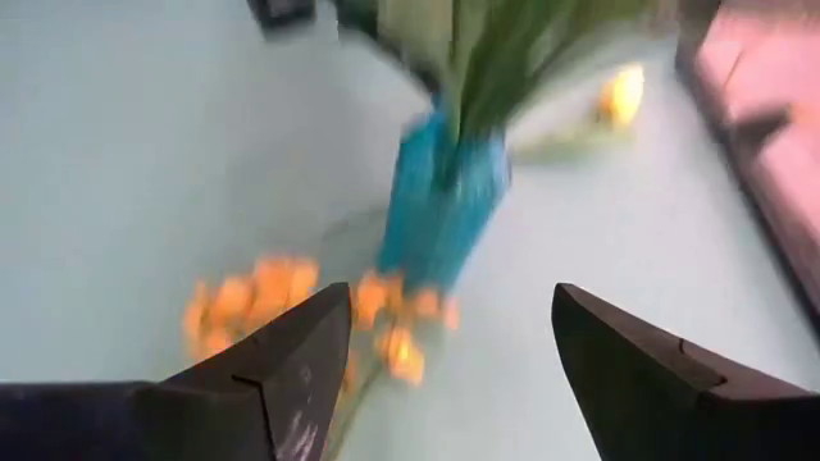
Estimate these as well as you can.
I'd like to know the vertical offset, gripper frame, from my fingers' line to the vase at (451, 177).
up: 0.012 metres
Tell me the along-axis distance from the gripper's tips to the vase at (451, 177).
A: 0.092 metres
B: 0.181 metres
A
